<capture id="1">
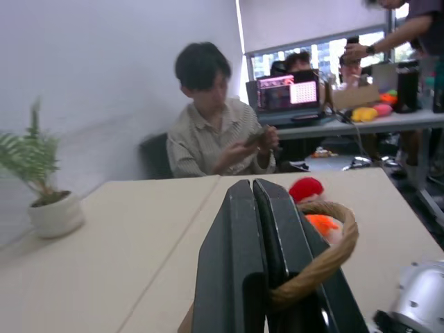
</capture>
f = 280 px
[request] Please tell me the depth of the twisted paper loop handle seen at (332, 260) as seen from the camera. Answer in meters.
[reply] 0.059
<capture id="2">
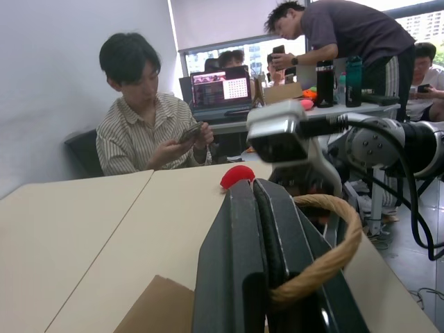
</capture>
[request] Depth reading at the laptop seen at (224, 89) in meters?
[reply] 1.449
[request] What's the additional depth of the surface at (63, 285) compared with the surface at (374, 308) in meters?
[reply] 0.110
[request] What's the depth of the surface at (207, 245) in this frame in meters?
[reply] 0.070
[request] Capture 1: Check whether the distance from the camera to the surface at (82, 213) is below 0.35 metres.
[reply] no
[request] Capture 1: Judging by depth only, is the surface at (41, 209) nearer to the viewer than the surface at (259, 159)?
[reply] yes
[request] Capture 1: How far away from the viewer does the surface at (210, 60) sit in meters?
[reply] 0.920
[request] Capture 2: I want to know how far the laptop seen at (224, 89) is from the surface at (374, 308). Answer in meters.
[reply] 1.305
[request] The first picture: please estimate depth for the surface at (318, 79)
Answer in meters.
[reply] 1.333
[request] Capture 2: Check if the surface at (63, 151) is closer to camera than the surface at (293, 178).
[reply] no
